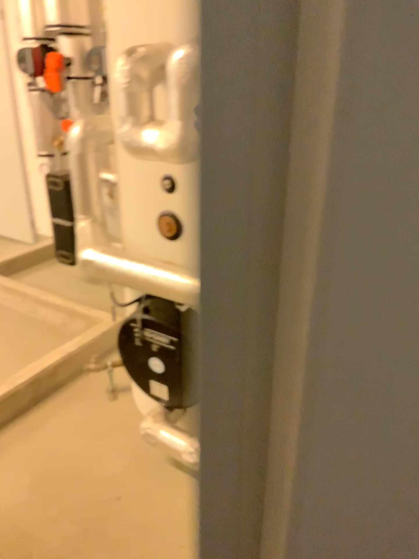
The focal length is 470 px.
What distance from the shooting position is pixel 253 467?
18cm

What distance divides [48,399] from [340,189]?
2.23m

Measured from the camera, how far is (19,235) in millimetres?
3881

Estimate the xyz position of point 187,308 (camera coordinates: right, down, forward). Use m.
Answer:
(-0.07, 0.12, 1.58)

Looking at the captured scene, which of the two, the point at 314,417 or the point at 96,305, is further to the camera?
the point at 96,305

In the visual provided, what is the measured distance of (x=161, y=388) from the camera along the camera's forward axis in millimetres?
1739

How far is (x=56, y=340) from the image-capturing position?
2588 millimetres

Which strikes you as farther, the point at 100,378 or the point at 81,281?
the point at 81,281

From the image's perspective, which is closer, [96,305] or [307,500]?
[307,500]

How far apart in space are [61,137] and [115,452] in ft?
6.28

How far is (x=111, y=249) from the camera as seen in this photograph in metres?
1.59

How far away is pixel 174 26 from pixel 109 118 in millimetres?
460

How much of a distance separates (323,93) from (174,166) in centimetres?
140

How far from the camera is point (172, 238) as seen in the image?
5.14 feet

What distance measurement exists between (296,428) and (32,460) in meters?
1.91

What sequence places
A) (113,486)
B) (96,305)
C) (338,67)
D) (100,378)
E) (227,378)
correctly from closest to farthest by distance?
(338,67)
(227,378)
(113,486)
(100,378)
(96,305)

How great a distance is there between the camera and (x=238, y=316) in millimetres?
172

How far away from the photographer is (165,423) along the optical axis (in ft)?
5.71

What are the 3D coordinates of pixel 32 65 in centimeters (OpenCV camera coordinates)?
(-109, -129, 292)

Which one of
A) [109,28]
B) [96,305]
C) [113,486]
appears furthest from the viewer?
[96,305]

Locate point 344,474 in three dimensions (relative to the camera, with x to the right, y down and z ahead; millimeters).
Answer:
(41, 61, 143)

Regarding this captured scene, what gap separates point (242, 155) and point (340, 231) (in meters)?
0.04

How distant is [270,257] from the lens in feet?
0.54
